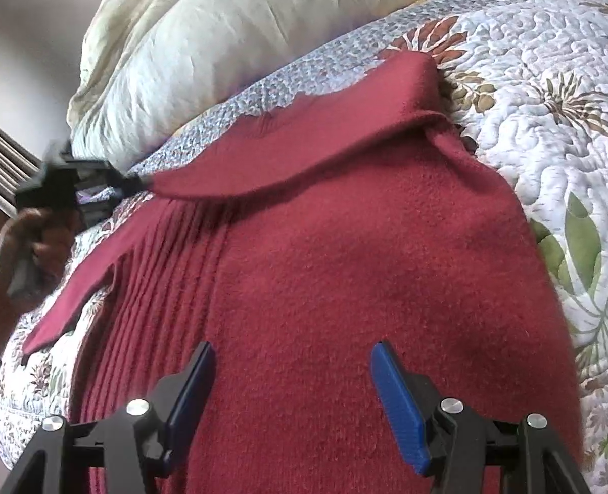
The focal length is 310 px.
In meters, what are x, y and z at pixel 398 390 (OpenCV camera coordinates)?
(0.029, 0.043, 0.084)

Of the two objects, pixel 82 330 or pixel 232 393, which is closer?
pixel 232 393

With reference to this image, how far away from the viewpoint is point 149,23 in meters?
0.636

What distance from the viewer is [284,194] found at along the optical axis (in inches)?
11.34

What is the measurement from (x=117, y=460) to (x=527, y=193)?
0.220 metres

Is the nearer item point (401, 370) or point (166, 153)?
point (401, 370)

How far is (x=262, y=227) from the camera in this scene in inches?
10.79

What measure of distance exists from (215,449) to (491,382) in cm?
17.0

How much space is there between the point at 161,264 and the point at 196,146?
0.302 m

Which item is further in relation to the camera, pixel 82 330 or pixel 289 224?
pixel 82 330

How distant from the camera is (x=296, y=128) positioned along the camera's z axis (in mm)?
366

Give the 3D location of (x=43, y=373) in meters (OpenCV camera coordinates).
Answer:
(-0.468, 0.220, 0.376)

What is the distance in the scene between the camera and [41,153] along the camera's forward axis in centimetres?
111.9

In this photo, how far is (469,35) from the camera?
0.913 feet

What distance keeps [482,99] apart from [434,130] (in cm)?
7.2

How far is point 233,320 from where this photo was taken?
225 mm

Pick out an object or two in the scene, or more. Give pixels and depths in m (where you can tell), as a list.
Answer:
- bulky cream duvet [292, 11]: 0.486 m
- floral quilt [596, 133]
- dark red knit sweater [318, 304]: 0.189 m

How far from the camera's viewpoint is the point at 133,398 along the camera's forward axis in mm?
230
